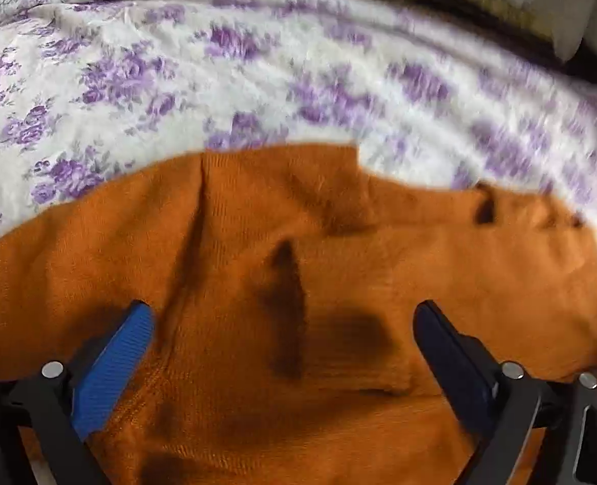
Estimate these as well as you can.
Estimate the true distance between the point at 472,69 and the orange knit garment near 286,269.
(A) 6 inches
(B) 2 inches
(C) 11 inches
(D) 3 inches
C

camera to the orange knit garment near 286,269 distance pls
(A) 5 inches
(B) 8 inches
A

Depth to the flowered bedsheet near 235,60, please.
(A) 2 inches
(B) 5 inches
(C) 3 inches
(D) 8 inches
D

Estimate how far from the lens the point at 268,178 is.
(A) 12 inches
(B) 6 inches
B

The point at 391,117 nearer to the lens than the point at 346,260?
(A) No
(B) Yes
A

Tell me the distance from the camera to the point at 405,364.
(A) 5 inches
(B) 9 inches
A

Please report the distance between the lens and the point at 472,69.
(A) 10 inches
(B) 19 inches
A

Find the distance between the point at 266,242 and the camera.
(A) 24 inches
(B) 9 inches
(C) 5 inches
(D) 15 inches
C

